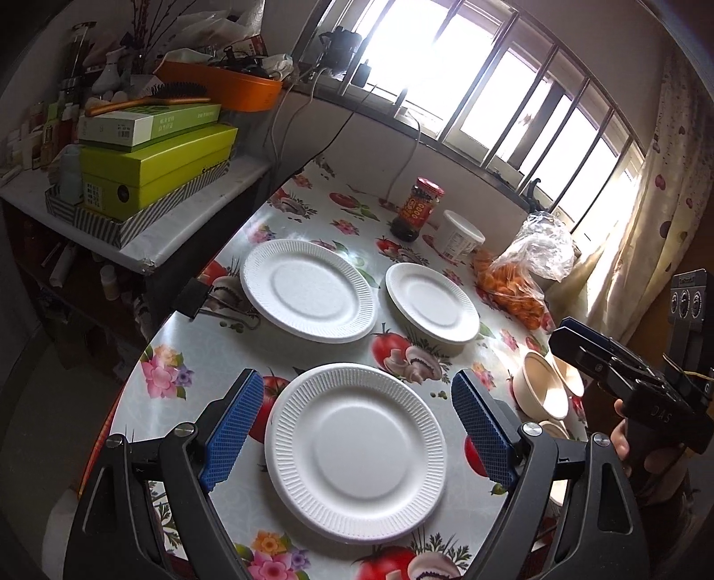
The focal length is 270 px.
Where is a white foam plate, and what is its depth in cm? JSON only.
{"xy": [432, 303], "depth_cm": 43.8}
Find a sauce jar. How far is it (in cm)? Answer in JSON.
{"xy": [417, 208], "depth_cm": 53.5}
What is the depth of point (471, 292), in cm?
55.4
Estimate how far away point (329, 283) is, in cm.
36.4
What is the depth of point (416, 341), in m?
0.362
